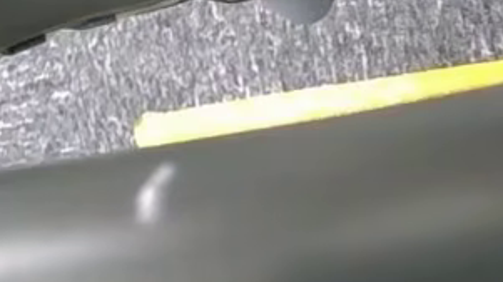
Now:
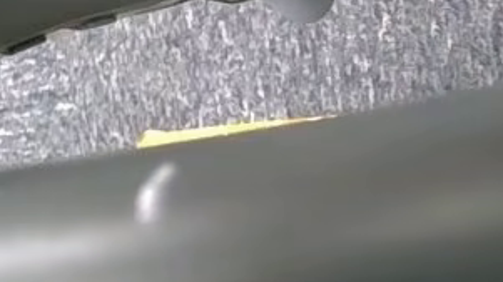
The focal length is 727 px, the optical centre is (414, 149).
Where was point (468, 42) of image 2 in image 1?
[458, 2]
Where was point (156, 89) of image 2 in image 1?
[150, 71]
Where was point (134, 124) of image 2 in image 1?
[131, 107]
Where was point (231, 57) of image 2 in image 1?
[222, 34]
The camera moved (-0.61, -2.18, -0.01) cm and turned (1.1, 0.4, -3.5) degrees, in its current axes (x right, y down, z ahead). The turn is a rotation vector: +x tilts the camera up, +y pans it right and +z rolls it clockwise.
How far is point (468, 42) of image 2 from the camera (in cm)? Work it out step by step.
Match in image 1: (458, 2)
Lens distortion: small
With the camera's turn undone = (458, 2) rotated by (-1.1, -0.4, 3.5) degrees = (461, 19)
Disparity in y = 19 - 42 = -23 px
Pixels from centre = 19 - 149 = -130 px
Depth = (focal length · move down - pixels from centre · move ahead) / disparity = (727 · (-2.18) - (-130) · (-0.01)) / (-23) = (-1584.86 - 1.3) / (-23) = -1586.16 / (-23) = 69.0 cm
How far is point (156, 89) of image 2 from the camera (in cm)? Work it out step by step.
Match in image 1: (150, 71)
Lens distortion: small
With the camera's turn undone = (150, 71) rotated by (-1.1, -0.4, 3.5) degrees = (150, 69)
Disparity in y = 69 - 89 = -20 px
Pixels from centre = 69 - 149 = -80 px
Depth = (focal length · move down - pixels from centre · move ahead) / disparity = (727 · (-2.18) - (-80) · (-0.01)) / (-20) = (-1584.86 - 0.8) / (-20) = -1585.66 / (-20) = 79.3 cm
